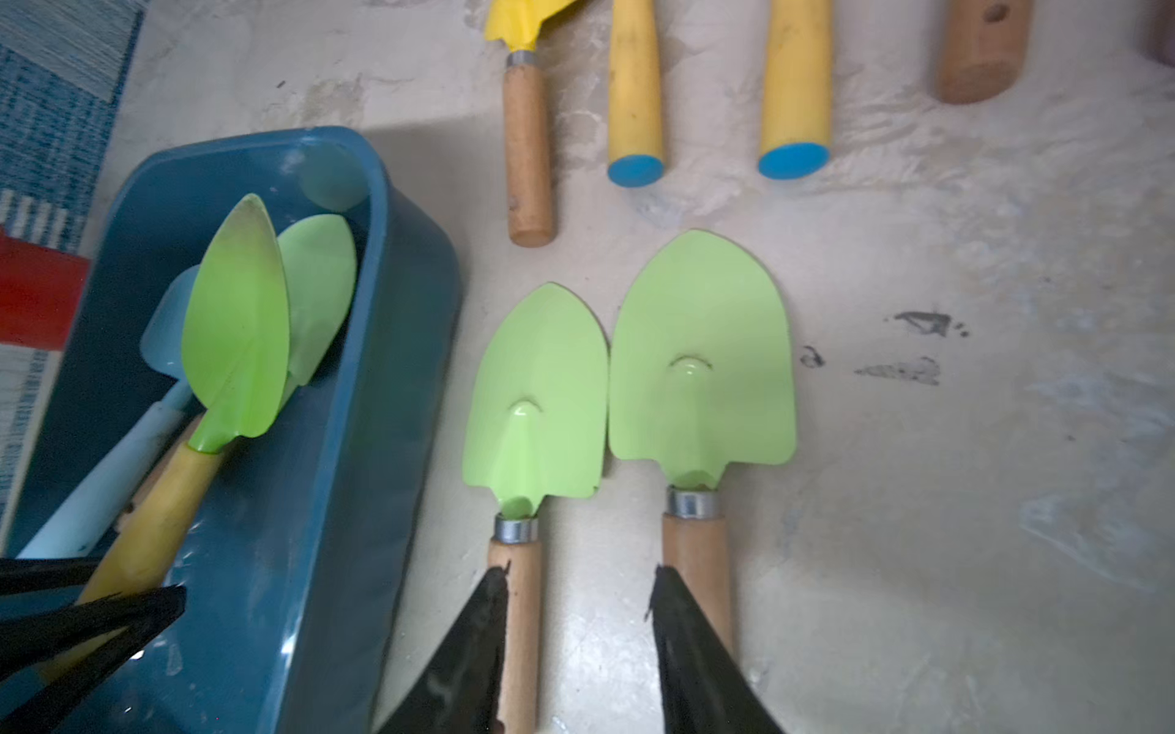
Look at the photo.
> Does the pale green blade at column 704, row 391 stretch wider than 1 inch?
yes
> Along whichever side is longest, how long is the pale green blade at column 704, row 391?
approx. 4.0 inches
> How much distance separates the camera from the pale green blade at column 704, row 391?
approx. 6.2 inches
